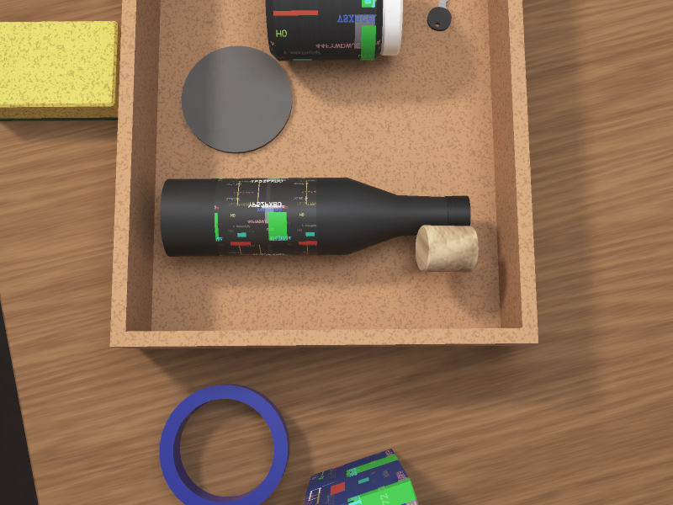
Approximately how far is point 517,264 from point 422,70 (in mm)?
194

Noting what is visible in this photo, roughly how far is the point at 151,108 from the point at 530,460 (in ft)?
1.35

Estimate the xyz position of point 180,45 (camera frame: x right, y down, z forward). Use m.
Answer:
(-0.132, -0.175, 0.635)

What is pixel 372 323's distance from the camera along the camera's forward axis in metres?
0.60

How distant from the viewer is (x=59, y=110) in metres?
0.60

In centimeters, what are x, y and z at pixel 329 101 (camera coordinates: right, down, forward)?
(-0.6, -12.6, 62.7)

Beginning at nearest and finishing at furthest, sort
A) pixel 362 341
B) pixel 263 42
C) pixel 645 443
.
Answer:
pixel 362 341 < pixel 645 443 < pixel 263 42

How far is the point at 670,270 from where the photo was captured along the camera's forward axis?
1.992 feet

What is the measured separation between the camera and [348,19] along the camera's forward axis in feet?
1.83

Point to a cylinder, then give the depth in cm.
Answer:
(447, 248), 54.2 cm

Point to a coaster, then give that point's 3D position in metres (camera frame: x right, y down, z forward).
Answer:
(236, 99), at (-0.083, -0.127, 0.623)

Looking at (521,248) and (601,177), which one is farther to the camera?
(601,177)

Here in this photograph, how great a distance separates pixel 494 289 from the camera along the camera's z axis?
0.60 meters

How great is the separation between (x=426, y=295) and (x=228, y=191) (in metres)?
0.18

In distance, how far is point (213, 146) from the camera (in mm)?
618

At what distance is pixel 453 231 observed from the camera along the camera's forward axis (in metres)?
0.55

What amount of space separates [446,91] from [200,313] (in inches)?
10.74

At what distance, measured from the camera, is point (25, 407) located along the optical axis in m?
0.59

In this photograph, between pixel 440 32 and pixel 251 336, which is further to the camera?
pixel 440 32

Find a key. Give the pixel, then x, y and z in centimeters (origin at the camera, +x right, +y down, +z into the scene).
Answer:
(439,17), at (8.7, -19.8, 63.4)
